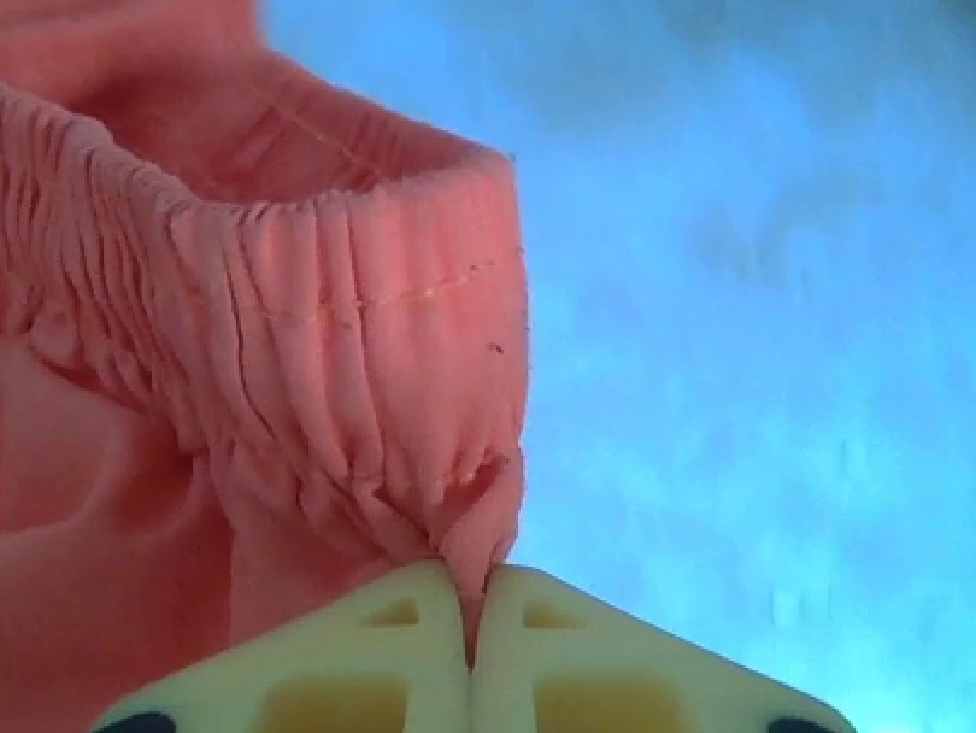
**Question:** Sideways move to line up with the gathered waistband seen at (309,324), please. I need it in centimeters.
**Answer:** Left 1.7 cm

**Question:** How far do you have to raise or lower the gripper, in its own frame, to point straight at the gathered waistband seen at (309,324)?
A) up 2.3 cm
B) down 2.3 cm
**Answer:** A

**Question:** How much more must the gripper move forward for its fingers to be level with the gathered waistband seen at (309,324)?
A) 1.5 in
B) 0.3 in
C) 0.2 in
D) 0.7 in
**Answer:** D

